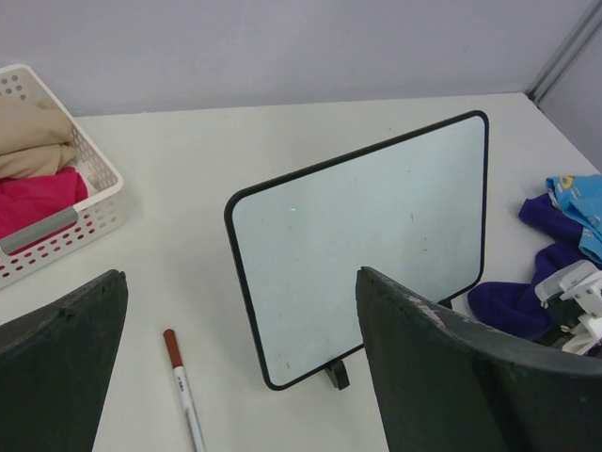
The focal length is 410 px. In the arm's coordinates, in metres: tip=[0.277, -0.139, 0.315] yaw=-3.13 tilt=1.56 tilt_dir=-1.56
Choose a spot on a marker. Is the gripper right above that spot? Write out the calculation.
Marker: at (176, 362)
Where the gripper would land: (215, 445)
Gap right in the image ≈ -0.043 m
Gap up in the image ≈ 0.076 m
Image right, in the arm's axes = (cos(yaw), sin(yaw)) = (cos(-3.13), sin(-3.13)) = (-1.000, -0.012)
Image up, in the arm's axes = (-sin(yaw), cos(yaw)) = (0.012, -1.000)
Move = gap right · image right + gap up · image up = -0.043 · (-1.000, -0.012) + 0.076 · (0.012, -1.000) = (0.044, -0.075) m
Target = tip + move = (0.277, -0.139) + (0.044, -0.075) = (0.321, -0.214) m
Length of the move = √(0.044² + (-0.075)²) = 0.087 m
Lined up (within 0.02 m)? 0.087 ≥ 0.02, so no
